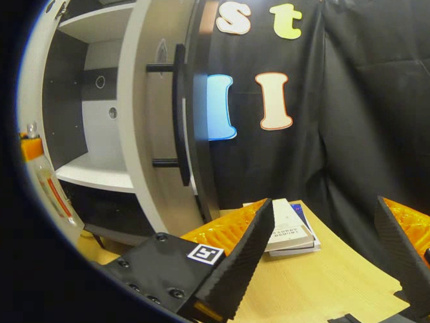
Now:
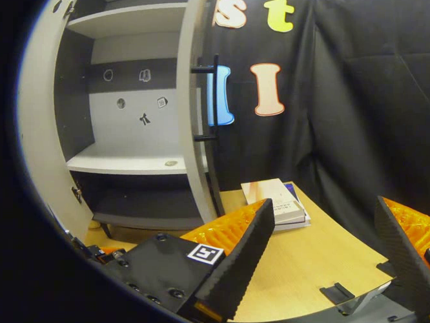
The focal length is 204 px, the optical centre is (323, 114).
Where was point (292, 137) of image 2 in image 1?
[300, 152]
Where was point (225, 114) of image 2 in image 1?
[226, 128]
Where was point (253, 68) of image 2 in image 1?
[258, 78]
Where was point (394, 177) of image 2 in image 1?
[411, 193]
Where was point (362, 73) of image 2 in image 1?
[377, 81]
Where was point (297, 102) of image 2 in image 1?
[306, 114]
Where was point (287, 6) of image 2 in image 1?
[294, 11]
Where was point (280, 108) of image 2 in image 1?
[288, 122]
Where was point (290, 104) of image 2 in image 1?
[299, 116]
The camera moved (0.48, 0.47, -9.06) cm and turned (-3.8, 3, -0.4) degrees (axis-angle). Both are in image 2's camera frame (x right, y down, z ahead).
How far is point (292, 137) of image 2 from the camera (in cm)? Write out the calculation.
Same point in image 1: (300, 152)
Lens distortion: too large to triangulate
Estimated depth ≈ 118.5 cm
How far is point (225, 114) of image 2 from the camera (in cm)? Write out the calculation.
Same point in image 1: (226, 128)
Lens distortion: too large to triangulate
Estimated depth ≈ 87.6 cm
